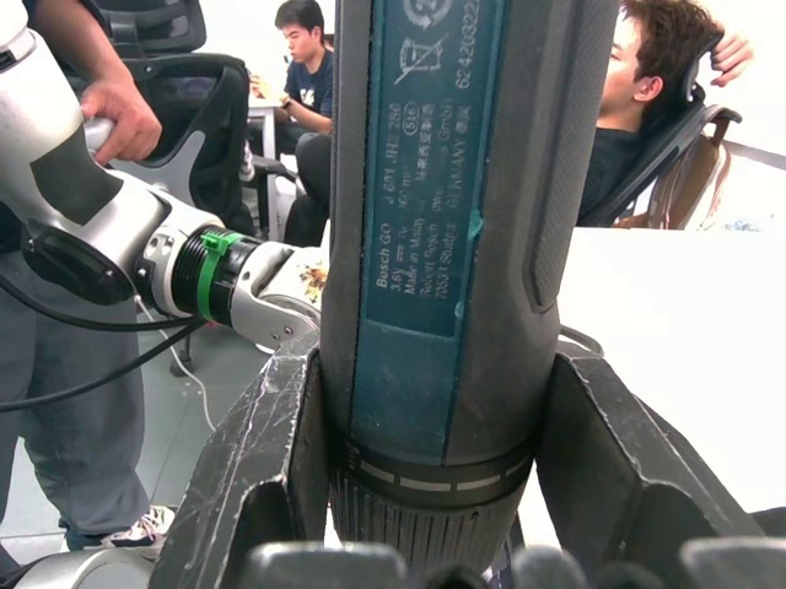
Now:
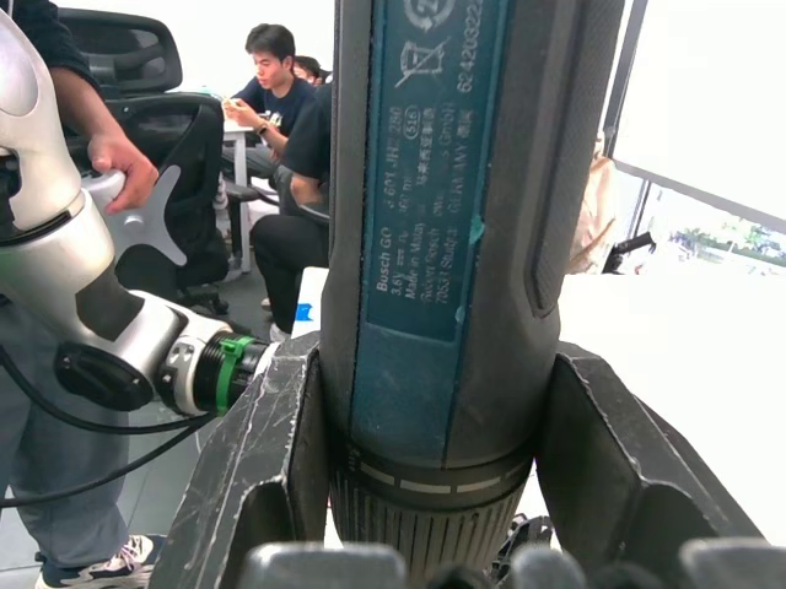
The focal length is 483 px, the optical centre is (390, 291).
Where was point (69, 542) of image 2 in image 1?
[88, 508]
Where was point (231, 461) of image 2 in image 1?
on the gripper
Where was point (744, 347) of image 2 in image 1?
out of view
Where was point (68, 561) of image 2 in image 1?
[88, 527]
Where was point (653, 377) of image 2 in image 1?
[734, 328]
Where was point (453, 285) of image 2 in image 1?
moved
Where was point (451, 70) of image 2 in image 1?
moved
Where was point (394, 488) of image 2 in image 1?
on the gripper
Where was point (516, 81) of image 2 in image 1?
on the gripper
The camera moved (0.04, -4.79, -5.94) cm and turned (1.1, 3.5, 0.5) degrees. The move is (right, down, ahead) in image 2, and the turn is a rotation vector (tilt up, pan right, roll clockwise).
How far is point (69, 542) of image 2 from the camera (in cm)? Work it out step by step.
In image 1: (88, 508)
Lens distortion: small
Corrected for the turn = (88, 508) rotated by (-1.1, -3.5, -0.5) degrees = (44, 532)
Shift in x = 44 - 69 = -25 px
Pixels from centre = 44 - 390 = -346 px
Depth = (focal length * move right - pixels from centre * move ahead) / shift = (483 * 0.04 - (-346) * (-5.94)) / (-25) = (19.32 - 2055.24) / (-25) = -2035.92 / (-25) = 81.4 cm
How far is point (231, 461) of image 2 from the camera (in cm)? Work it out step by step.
In image 1: it moves with the camera, so can't triangulate
Depth by eye: about 5.9 cm
